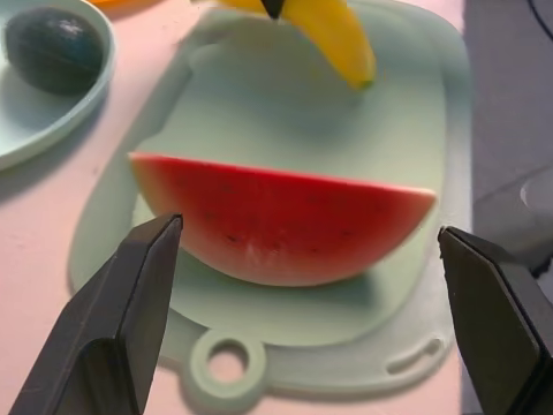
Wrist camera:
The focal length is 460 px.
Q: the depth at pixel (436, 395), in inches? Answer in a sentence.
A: The depth of pixel (436, 395) is 7.8 in.
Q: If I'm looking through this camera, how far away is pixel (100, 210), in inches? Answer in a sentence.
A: Pixel (100, 210) is at a depth of 10.2 in.
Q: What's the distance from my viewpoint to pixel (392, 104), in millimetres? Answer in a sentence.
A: The range from the camera to pixel (392, 104) is 309 mm.
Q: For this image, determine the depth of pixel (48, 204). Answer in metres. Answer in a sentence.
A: Looking through the camera, pixel (48, 204) is about 0.266 m away.
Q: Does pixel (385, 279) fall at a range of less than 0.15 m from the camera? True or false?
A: false
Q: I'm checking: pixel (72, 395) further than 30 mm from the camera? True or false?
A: true
